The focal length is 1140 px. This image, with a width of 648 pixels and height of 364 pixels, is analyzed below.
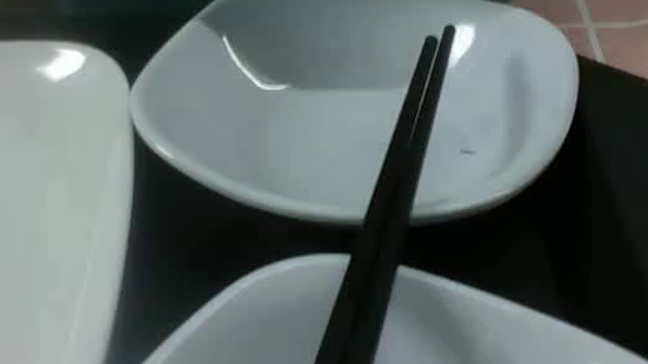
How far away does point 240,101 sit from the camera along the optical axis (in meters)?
0.39

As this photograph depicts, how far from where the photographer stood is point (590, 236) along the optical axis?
32.7cm

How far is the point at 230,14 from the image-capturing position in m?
0.40

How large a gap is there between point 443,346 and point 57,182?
134 mm

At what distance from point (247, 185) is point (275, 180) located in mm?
28

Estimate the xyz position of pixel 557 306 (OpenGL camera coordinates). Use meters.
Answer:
(0.065, -0.035, -0.320)

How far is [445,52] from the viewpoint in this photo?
39.0 cm

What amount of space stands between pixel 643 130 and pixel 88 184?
0.17m

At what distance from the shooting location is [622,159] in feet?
1.09

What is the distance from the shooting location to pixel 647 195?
32.1 centimetres

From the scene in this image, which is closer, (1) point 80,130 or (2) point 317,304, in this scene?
(2) point 317,304

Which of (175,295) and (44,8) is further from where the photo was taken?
(44,8)

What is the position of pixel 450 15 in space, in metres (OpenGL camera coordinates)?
(0.045, 0.059, -0.402)

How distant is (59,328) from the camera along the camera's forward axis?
30.6 cm

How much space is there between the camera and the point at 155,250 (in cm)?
33.4

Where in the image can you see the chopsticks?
[364, 299]

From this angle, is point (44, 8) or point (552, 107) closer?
point (552, 107)
